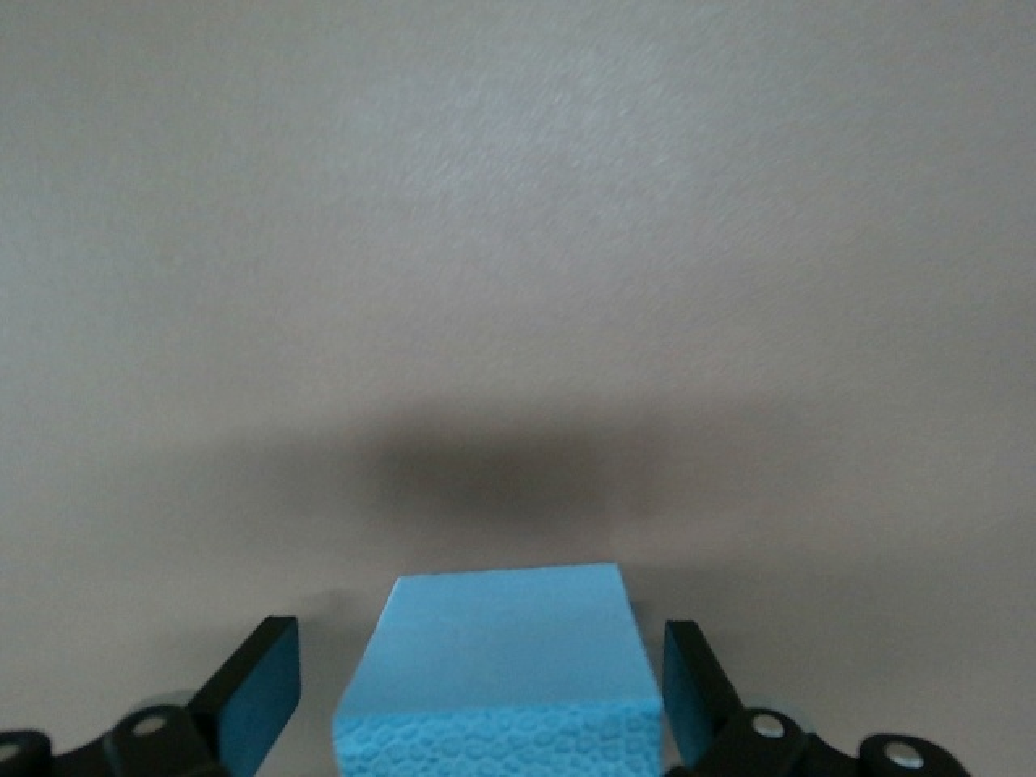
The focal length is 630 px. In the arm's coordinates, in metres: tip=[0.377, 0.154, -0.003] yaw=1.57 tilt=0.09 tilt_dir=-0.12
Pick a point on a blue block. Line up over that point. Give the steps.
Blue block: at (504, 674)
Spot straight below the gripper: (483, 632)
Gap right in the image ≈ 0.007 m
Gap up in the image ≈ 0.013 m (measured in the arm's xy plane; from this camera angle, the point appears below the landing spot)
Image right, in the arm's axes = (cos(yaw), sin(yaw)) = (cos(1.57), sin(1.57)) = (0.001, 1.000)
Image up, in the arm's axes = (-sin(yaw), cos(yaw)) = (-1.000, 0.001)
Move = gap right * image right + gap up * image up = 0.007 * (0.001, 1.000) + 0.013 * (-1.000, 0.001) = (-0.013, 0.007) m
New position = tip + move = (0.377, 0.154) + (-0.013, 0.007) = (0.364, 0.161) m
Distance to move = sqrt((-0.013)^2 + 0.007^2) = 0.015 m
Lined up already (within 0.02 m)? 0.015 < 0.02, so yes
